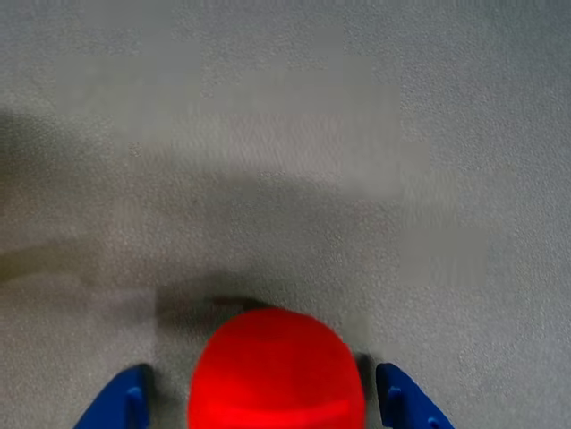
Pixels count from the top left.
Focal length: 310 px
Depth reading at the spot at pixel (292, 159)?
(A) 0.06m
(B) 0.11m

B

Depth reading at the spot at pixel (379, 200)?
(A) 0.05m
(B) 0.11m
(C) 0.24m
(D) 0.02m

B

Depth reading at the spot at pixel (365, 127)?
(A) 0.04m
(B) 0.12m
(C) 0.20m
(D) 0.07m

B

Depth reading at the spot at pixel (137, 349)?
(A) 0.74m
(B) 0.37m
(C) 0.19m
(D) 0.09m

D

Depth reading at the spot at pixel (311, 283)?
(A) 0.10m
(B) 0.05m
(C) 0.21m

A

